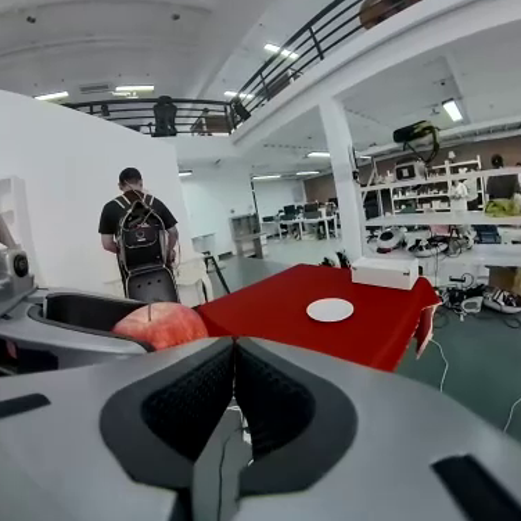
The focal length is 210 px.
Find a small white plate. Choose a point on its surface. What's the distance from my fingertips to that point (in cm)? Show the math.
Where the fingertips would meet: at (228, 338), depth ~ 10.7 cm
Small white plate: at (330, 309), depth ~ 65.8 cm
Forward = object depth - fingertip depth = 65.8 - 10.7 = 55.1 cm
Right of the fingertips ~ 30.8 cm
Down from the fingertips ~ 18.2 cm
Distance = sqrt(forward**2 + right**2 + down**2) = sqrt(55.1**2 + 30.8**2 + 18.2**2) = 65.7 cm
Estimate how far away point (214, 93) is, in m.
6.384
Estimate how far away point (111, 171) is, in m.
1.822
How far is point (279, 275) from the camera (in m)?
1.125
